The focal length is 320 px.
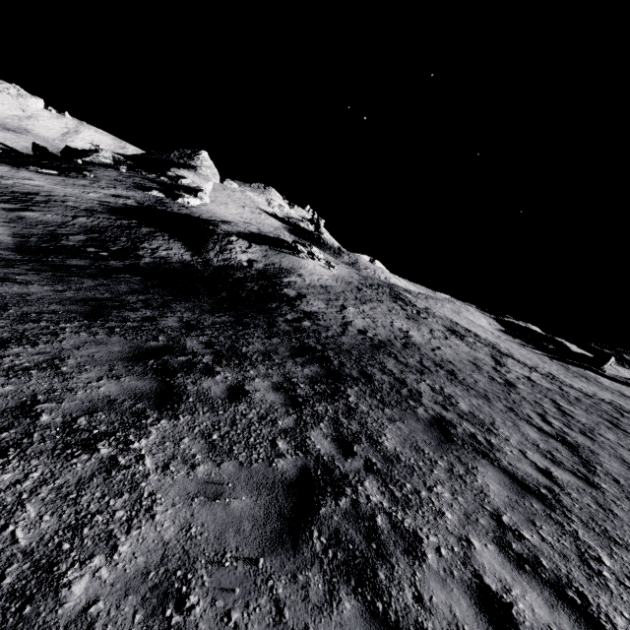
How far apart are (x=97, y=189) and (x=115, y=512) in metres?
44.1

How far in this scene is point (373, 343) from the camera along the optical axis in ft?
42.9

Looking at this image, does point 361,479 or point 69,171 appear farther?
point 69,171

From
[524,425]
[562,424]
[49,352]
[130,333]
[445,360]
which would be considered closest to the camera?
[49,352]

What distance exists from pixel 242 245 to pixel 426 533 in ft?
89.9

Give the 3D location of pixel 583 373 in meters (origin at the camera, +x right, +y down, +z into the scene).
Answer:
(29.46, 6.43, 34.59)

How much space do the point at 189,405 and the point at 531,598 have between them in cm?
443

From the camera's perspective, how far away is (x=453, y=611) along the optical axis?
265 centimetres

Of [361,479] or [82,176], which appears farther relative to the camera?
[82,176]

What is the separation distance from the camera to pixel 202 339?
302 inches

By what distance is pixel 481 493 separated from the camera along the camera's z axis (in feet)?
14.8

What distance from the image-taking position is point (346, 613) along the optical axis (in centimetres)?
237

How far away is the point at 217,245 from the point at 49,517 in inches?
995

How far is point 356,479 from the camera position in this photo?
398 centimetres

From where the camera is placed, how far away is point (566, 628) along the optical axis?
9.26ft

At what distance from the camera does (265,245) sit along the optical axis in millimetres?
31234

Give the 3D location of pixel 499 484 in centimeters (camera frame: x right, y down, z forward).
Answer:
(289, 266, 493)

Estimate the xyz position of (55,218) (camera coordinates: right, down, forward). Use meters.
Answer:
(-17.74, -6.63, 21.55)

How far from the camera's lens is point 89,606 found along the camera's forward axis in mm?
1953

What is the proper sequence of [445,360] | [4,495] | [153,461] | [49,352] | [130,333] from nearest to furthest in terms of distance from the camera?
[4,495], [153,461], [49,352], [130,333], [445,360]

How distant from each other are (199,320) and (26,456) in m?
6.65

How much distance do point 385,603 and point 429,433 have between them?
12.5 feet

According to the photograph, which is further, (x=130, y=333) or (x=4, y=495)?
(x=130, y=333)
